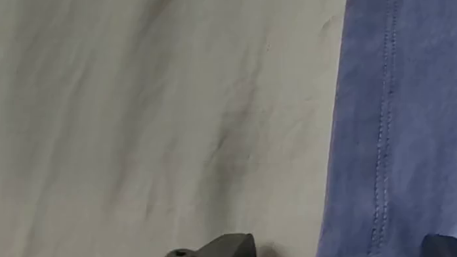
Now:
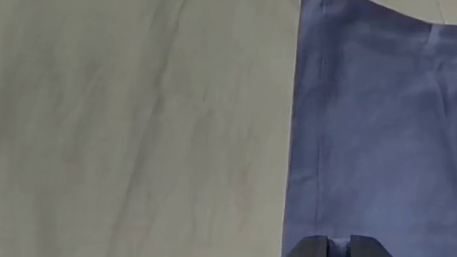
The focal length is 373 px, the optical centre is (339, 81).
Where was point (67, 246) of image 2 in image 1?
out of view
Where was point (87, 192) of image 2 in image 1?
out of view
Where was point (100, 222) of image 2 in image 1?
out of view
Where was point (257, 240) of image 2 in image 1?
out of view
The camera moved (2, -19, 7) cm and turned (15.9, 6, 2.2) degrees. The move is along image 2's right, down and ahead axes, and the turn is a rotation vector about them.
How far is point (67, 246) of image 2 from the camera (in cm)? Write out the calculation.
In image 1: out of view, so can't triangulate
Depth ≈ 14.3 cm
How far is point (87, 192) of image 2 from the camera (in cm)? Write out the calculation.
In image 1: out of view, so can't triangulate
Depth ≈ 16.2 cm
